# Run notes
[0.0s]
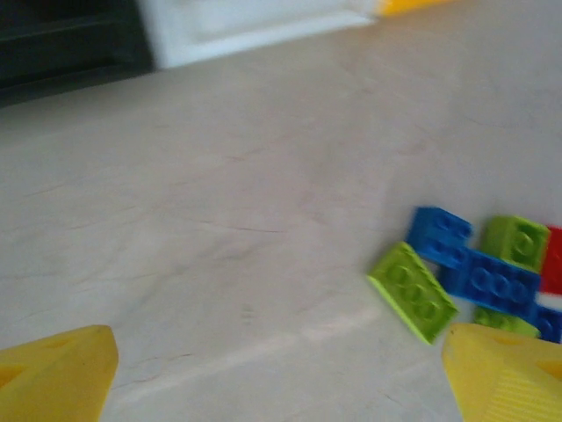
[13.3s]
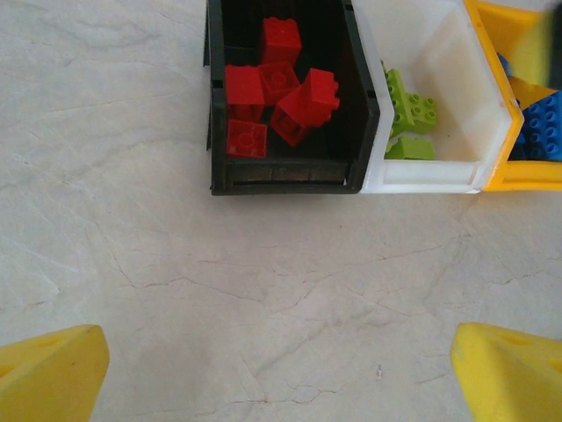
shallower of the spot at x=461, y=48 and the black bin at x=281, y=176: The black bin at x=281, y=176.
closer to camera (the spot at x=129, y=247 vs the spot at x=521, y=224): The spot at x=129, y=247.
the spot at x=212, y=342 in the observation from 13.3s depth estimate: 24.1 centimeters.
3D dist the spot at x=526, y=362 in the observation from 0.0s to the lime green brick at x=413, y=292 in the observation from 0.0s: 15.9 centimeters.
